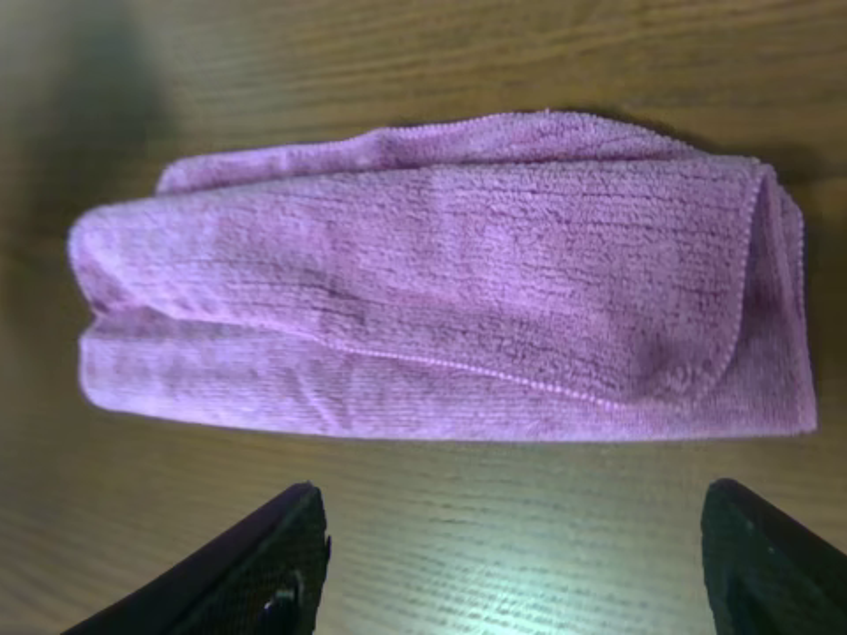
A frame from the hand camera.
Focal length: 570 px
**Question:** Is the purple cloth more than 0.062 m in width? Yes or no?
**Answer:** Yes

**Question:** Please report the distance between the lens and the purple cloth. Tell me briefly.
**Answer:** Looks like 0.191 m.

